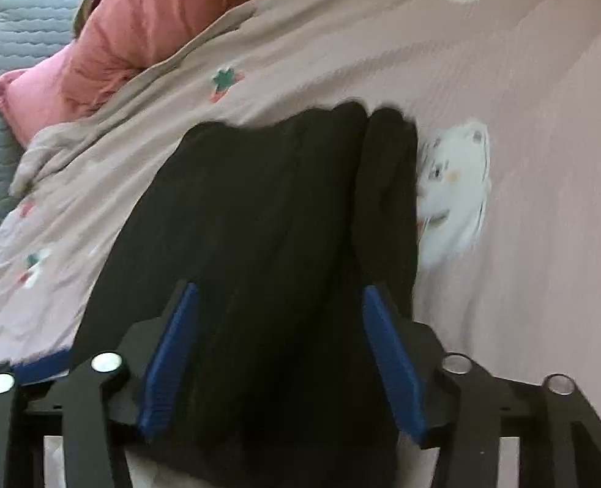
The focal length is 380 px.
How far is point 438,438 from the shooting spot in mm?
68

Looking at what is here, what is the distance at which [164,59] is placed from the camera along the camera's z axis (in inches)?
20.12

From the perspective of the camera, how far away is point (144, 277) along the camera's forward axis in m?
0.223

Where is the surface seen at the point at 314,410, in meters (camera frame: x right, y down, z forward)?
(0.007, 0.072, 0.152)

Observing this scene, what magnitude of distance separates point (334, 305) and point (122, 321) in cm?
13.4

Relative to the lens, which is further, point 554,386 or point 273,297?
point 273,297

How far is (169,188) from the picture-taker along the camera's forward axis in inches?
10.40

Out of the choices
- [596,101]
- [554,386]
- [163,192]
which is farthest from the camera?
[163,192]

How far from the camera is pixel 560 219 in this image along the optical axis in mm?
151

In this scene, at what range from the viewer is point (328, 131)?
20.3cm

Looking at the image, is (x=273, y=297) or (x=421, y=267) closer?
(x=273, y=297)

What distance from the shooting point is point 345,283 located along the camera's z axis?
0.173 m

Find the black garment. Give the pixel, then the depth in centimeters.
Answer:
(272, 216), 19.4 centimeters

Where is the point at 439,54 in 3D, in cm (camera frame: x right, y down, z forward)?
(10.9, -14.1, 24.6)

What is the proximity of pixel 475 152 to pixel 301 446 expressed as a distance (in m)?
0.180

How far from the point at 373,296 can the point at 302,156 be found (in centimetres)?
11.6

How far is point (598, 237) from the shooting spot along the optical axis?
0.441ft

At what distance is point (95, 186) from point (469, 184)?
0.475 m
